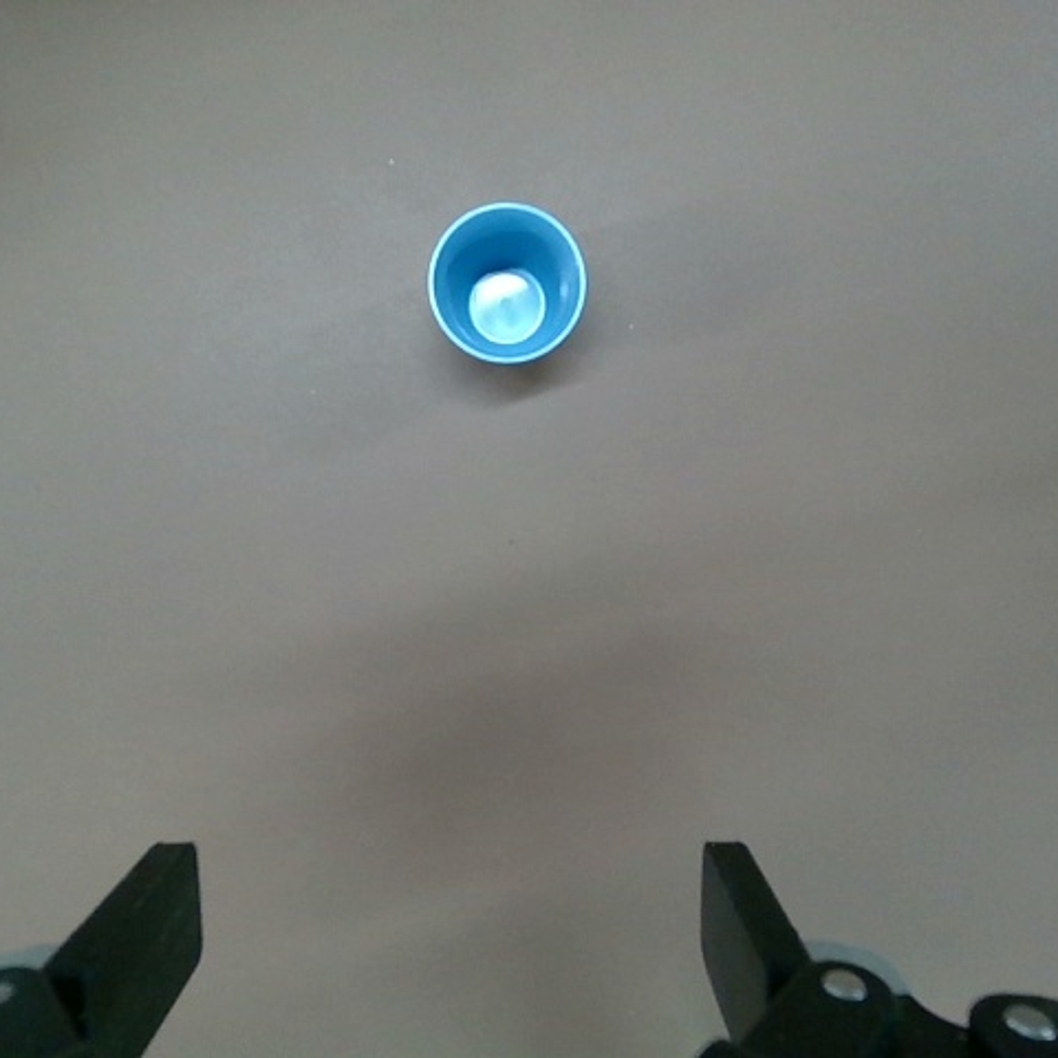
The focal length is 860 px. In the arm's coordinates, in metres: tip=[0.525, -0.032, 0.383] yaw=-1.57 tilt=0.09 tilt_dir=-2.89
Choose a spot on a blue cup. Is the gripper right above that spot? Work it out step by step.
Blue cup: pixel (508, 281)
Going straight down, the gripper lands at: (477, 529)
Error right in the image ≈ 0.022 m
Error up in the image ≈ 0.153 m
Image right, in the arm's axes = (cos(yaw), sin(yaw)) = (cos(-1.57), sin(-1.57)) = (0.001, -1.000)
Image up, in the arm's axes = (-sin(yaw), cos(yaw)) = (1.000, 0.001)
Move = error right · image right + error up · image up = 0.022 · (0.001, -1.000) + 0.153 · (1.000, 0.001) = (0.153, -0.022) m
Target = tip + move = (0.525, -0.032) + (0.153, -0.022) = (0.678, -0.054) m
Length of the move = √(0.153² + (-0.022)²) = 0.155 m
Lined up (within 0.02 m)? 0.155 ≥ 0.02, so no
